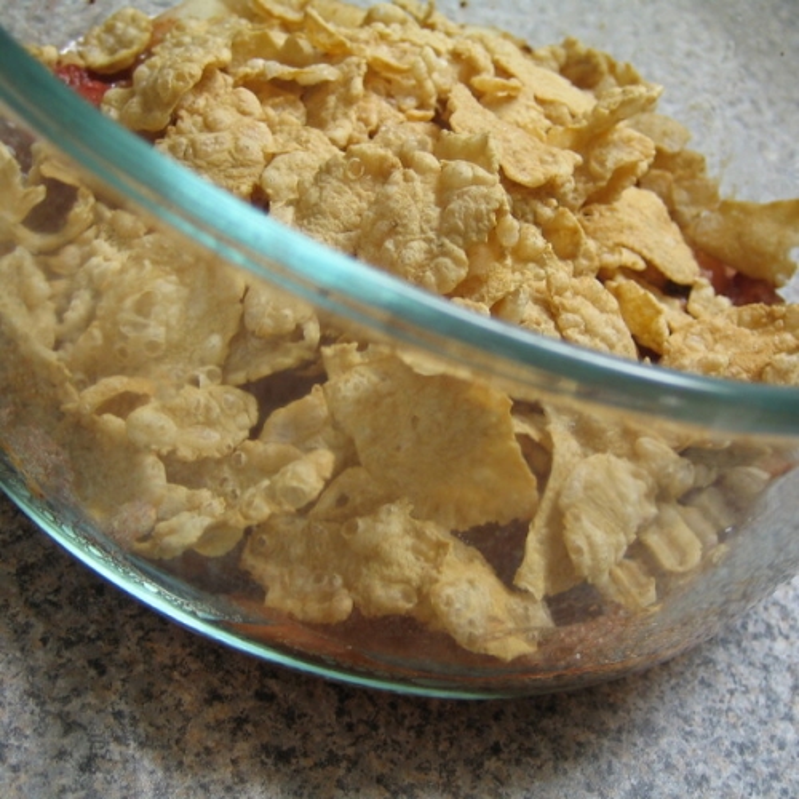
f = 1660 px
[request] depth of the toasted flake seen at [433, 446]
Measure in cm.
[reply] 21 cm
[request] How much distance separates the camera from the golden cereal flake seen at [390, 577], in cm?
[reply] 22 cm
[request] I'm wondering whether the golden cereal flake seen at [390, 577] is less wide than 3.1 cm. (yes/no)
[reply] Yes
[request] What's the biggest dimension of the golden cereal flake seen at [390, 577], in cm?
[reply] 4 cm
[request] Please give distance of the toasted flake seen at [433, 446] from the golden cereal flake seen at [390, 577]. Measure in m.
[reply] 0.02 m
